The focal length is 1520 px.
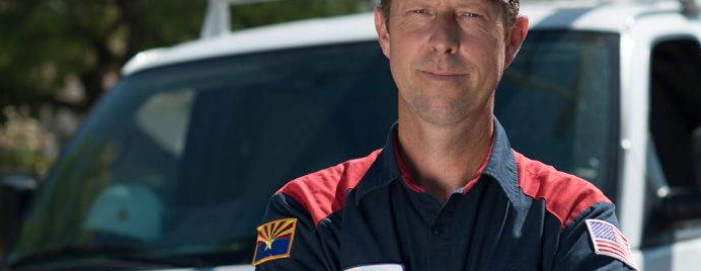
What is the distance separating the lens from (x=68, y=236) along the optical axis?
428cm

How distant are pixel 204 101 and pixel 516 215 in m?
2.32

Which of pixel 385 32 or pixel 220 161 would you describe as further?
pixel 220 161

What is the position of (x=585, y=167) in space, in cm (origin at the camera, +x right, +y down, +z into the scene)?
(59, 8, 379)

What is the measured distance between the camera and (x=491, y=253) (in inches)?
95.6

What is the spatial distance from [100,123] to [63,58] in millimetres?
15900

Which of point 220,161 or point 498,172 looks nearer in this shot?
point 498,172

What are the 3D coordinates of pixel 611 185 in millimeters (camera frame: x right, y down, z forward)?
(640, 123, 3704)

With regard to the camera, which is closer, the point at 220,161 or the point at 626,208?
the point at 626,208

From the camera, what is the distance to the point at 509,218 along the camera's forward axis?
246cm

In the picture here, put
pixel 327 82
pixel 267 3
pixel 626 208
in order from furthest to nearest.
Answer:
1. pixel 267 3
2. pixel 327 82
3. pixel 626 208

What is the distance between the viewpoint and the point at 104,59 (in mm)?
21740

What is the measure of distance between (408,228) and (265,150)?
1821 mm

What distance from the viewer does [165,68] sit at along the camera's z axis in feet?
15.7

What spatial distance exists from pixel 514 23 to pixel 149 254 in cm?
175

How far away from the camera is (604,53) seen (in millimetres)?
4031

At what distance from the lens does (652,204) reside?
3.82 metres

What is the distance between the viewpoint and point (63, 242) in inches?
168

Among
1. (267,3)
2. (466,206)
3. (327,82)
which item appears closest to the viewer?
(466,206)

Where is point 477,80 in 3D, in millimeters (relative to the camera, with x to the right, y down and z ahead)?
(204, -89, 2434)

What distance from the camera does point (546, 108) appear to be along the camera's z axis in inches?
155

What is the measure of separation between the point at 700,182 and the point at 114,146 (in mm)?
1793

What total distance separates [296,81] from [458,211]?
6.54 ft
